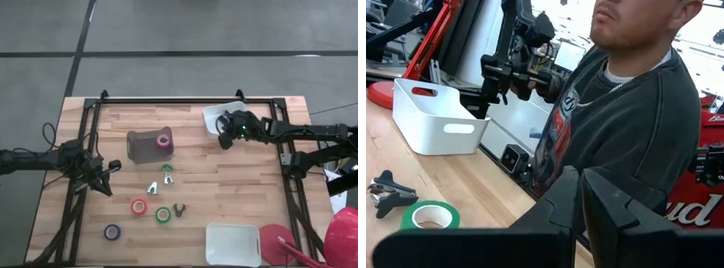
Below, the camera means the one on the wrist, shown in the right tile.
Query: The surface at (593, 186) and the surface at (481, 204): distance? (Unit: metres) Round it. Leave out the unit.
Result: 0.31
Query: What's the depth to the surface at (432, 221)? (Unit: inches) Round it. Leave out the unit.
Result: 12
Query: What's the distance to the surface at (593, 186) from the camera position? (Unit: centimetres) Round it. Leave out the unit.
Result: 8
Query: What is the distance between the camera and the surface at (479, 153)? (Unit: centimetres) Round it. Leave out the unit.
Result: 51
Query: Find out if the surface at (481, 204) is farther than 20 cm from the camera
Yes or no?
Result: Yes
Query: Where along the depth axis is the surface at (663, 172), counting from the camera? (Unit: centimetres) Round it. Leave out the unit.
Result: 36
